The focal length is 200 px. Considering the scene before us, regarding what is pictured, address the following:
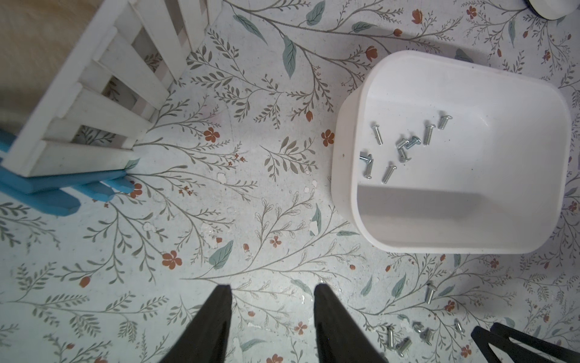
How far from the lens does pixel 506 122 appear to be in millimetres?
252

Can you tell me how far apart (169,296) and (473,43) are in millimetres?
455

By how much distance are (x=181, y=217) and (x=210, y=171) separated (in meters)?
0.052

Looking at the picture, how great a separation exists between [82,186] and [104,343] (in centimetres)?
16.6

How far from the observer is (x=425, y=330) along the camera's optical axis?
268 mm

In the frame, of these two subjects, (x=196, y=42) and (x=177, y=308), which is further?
(x=177, y=308)

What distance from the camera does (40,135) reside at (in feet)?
0.322

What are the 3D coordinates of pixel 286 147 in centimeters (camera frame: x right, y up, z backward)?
(1.1, 3.4, -22.3)

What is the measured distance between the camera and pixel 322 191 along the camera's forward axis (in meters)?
0.233

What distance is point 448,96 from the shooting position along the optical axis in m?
0.228

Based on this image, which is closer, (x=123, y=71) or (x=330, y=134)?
(x=123, y=71)

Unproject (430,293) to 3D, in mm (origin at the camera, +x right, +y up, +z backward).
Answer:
(196, -134, -259)

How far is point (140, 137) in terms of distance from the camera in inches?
7.54

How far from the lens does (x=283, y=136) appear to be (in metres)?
0.221

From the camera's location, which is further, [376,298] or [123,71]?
[376,298]

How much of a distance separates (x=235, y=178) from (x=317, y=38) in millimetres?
169

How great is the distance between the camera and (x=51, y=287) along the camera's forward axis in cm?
19.0
